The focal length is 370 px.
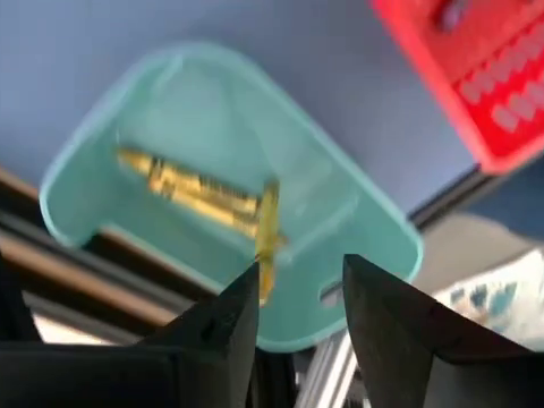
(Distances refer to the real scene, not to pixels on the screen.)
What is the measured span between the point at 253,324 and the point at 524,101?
14.6 cm

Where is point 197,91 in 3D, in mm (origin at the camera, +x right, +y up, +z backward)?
(-35, 53, -171)

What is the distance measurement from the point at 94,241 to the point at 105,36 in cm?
10.9

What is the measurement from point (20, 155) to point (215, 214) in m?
0.105

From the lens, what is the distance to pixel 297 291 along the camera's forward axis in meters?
0.219

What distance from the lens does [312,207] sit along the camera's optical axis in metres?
0.213

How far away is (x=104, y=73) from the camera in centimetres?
16.4

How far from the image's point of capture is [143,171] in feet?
0.606

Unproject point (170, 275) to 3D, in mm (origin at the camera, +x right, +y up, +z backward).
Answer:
(-64, -45, -229)

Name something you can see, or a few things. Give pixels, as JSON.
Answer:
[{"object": "yellow crayon", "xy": [269, 231]}, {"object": "teal tray", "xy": [108, 125]}]

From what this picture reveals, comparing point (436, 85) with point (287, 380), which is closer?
point (436, 85)

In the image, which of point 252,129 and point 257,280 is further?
point 252,129

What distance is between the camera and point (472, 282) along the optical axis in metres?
1.698

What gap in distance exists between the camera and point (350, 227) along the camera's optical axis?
211mm

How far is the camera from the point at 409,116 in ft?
0.638

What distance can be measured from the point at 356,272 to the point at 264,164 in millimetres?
112

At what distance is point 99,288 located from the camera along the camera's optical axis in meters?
0.231

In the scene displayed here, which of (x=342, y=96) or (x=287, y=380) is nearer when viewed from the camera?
(x=342, y=96)
